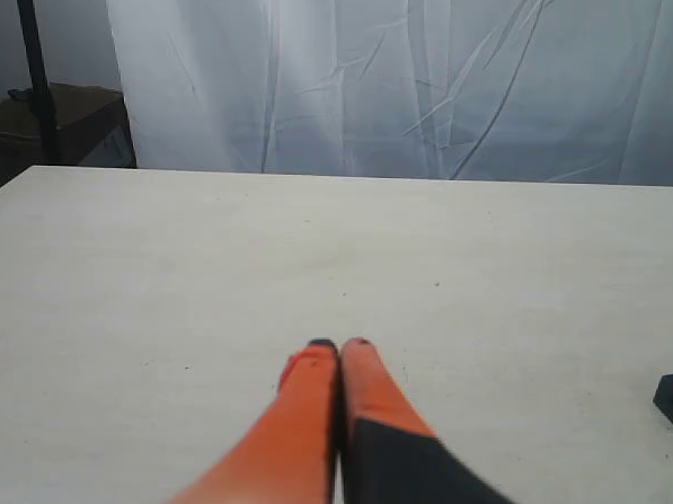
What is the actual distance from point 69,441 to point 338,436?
306 millimetres

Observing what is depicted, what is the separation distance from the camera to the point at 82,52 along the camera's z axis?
933 mm

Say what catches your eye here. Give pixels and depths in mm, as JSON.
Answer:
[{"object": "dark pole", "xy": [34, 77], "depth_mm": 761}, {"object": "dark brown stand", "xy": [73, 114], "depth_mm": 904}]

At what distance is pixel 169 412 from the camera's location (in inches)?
14.59

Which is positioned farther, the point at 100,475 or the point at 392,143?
the point at 392,143

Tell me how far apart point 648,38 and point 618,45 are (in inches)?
1.49

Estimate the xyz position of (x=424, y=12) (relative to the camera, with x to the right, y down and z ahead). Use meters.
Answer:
(0.117, -0.319, 0.734)

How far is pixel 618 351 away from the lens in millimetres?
430

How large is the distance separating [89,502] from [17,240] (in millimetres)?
340

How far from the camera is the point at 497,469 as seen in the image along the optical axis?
337 mm

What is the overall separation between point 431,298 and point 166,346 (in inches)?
8.71

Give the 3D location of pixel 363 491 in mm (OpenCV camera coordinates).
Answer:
(3, 29, 70)

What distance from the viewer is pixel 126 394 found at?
0.38m

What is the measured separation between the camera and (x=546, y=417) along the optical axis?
37.1 centimetres

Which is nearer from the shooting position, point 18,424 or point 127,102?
point 18,424

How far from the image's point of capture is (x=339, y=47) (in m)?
0.76

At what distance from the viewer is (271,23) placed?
746 mm

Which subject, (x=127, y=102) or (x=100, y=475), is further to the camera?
(x=127, y=102)
